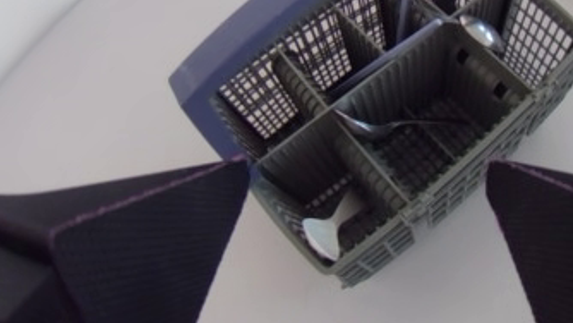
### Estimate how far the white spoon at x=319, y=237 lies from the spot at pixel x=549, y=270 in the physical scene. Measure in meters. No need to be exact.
0.14

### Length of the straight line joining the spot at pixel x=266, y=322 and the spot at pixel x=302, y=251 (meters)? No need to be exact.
0.14

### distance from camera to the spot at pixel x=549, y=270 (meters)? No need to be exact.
0.07

